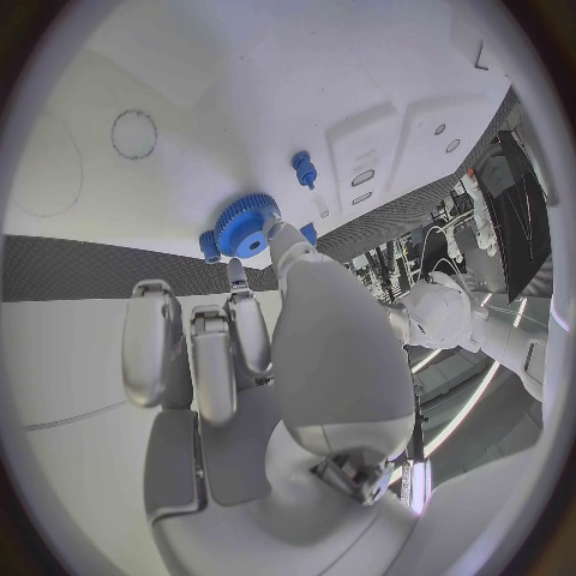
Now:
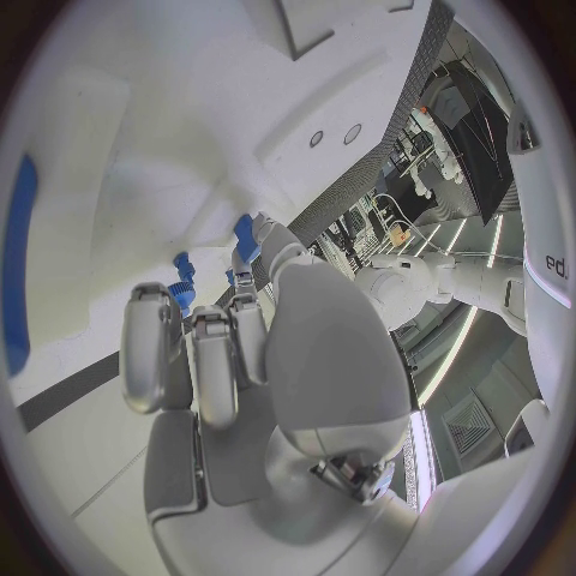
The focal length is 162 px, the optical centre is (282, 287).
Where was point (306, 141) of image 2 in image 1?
[433, 126]
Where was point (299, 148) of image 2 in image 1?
[427, 128]
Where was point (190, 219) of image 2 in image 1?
[345, 116]
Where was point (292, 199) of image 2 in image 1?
[391, 179]
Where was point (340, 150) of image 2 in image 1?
[437, 155]
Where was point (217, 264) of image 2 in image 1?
[307, 207]
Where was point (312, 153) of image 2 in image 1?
[428, 140]
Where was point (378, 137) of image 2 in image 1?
[455, 165]
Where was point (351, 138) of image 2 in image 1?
[447, 149]
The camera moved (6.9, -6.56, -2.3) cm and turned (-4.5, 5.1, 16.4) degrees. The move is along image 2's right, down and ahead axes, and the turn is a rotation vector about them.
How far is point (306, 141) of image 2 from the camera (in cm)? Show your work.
Match in image 1: (433, 126)
Lens distortion: too large to triangulate
Depth by eye ~ 9.7 cm
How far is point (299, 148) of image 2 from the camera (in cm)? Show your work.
Match in image 1: (427, 128)
Lens distortion: too large to triangulate
Depth by eye ~ 10.0 cm
